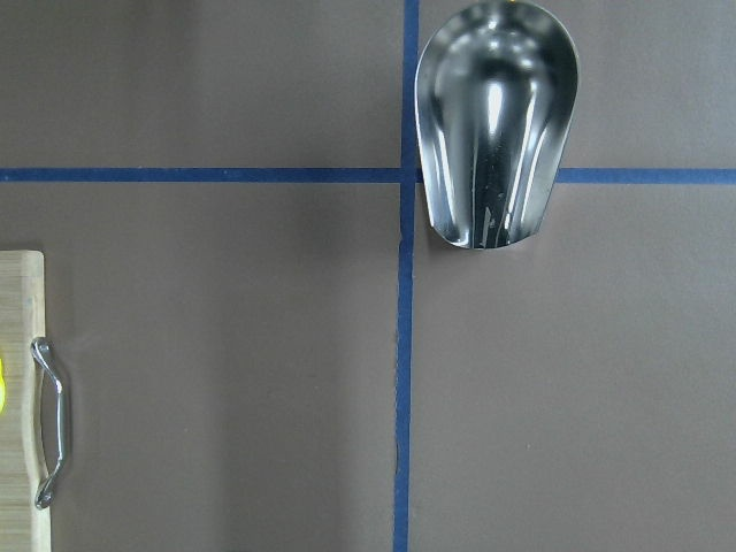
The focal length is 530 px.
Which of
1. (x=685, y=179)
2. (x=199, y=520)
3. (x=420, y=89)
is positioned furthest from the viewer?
(x=199, y=520)

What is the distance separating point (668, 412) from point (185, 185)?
363 mm

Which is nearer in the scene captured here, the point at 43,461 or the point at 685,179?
the point at 685,179

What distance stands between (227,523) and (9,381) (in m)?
0.18

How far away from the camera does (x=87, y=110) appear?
0.38m

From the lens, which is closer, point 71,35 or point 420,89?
point 420,89

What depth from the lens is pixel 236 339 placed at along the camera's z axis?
37.3 centimetres

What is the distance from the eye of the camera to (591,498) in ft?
1.17

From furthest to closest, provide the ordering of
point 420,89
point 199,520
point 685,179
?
point 199,520, point 685,179, point 420,89

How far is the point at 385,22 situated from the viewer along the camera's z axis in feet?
1.20

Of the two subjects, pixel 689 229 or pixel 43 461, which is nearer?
pixel 689 229

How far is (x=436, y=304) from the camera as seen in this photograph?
0.36m

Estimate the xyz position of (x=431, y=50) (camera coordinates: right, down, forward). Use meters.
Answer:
(0.038, -0.135, 0.321)

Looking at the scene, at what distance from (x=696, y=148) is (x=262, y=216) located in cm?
29.4

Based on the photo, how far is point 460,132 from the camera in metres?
0.34

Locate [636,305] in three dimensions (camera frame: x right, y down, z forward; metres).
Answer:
(0.178, 0.021, 0.353)

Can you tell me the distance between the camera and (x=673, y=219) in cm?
35.1

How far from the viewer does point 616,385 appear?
35.5 cm

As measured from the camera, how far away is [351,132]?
0.37 metres

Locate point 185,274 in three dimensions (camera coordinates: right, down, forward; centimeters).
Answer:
(-13.0, 0.0, 37.5)

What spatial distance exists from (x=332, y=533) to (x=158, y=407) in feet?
0.49

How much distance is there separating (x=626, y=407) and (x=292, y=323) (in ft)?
0.76

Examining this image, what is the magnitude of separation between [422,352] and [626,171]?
0.595ft
